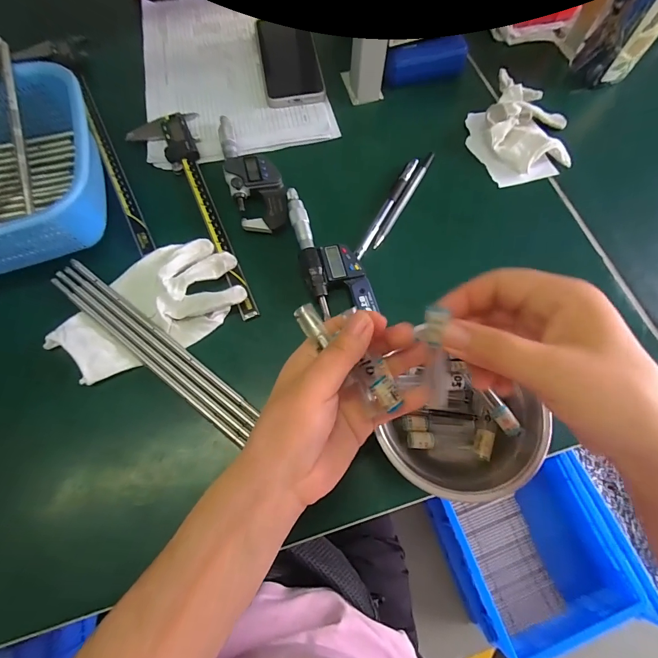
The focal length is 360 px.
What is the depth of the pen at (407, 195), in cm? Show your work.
Edges: (432, 153), (373, 250)
Real size across the view: about 12.1 cm
Size in pixels = sqrt((432 - 373)^2 + (250 - 153)^2) = 114 px
Depth = focal length * real size / size in pixels = 360 * 12.1 / 114 = 38.2 cm
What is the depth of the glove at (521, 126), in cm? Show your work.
Edges: (520, 83), (520, 174)
Real size across the view: about 10.6 cm
Size in pixels = 174 - 83 = 91 px
Depth = focal length * real size / size in pixels = 360 * 10.6 / 91 = 41.9 cm
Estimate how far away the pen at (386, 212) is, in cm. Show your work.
Edges: (416, 158), (356, 258)
Real size across the view: about 12.3 cm
Size in pixels = sqrt((416 - 356)^2 + (258 - 158)^2) = 117 px
Depth = focal length * real size / size in pixels = 360 * 12.3 / 117 = 37.8 cm
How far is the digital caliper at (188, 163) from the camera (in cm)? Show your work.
Edges: (138, 127), (259, 315)
Real size across the view: about 23.3 cm
Size in pixels = sqrt((259 - 138)^2 + (315 - 127)^2) = 224 px
Depth = focal length * real size / size in pixels = 360 * 23.3 / 224 = 37.4 cm
